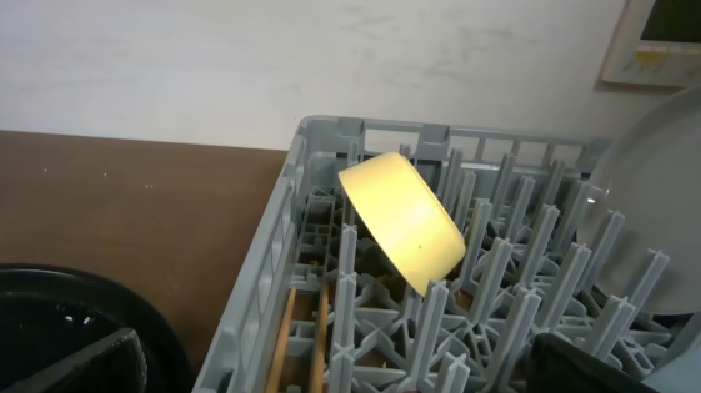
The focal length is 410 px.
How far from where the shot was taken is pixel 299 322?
0.992ft

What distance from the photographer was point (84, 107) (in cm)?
59.4

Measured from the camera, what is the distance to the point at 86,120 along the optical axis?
0.60m

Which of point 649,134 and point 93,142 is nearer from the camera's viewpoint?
point 649,134

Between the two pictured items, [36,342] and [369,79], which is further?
[369,79]

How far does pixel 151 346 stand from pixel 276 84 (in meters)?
0.40

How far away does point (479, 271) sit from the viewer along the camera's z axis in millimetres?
388

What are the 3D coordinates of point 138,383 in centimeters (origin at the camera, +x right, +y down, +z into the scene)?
(-5.0, 4.4, 9.1)

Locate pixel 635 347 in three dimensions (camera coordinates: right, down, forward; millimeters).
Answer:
(215, 115, 311)

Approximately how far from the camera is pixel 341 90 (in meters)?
0.58

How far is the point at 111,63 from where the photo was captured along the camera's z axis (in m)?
0.56

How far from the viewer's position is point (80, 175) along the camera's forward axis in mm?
512

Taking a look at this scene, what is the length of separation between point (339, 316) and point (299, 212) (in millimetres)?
169

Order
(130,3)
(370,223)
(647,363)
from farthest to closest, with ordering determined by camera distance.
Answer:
(130,3) > (647,363) > (370,223)

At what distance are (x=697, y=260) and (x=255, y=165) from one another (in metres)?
0.49

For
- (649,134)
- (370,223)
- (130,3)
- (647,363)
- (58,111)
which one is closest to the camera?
(370,223)

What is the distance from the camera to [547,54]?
0.56m

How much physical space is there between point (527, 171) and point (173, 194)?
41.6 cm

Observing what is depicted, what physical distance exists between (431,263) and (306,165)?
0.20m

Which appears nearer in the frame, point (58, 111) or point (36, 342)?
point (36, 342)

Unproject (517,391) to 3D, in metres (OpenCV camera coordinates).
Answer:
(0.111, 0.129, 0.270)

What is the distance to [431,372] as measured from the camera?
282 millimetres

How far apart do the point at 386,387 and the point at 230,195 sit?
31.3 cm
